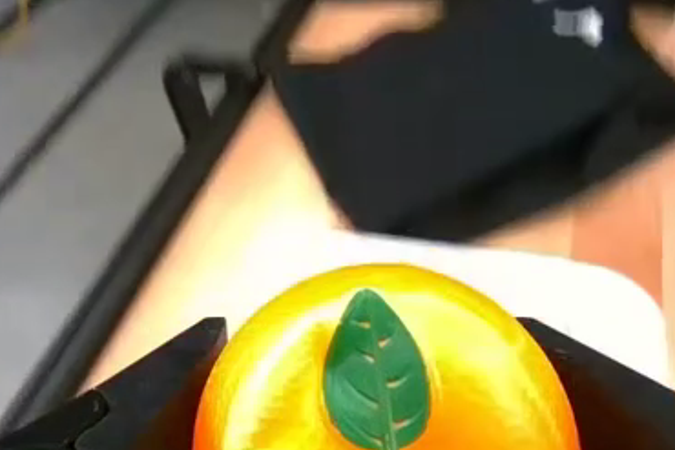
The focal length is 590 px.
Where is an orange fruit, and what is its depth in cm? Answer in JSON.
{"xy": [387, 445], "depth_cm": 6.7}
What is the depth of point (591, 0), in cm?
44.5
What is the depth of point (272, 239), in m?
0.37
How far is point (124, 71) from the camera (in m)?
2.13
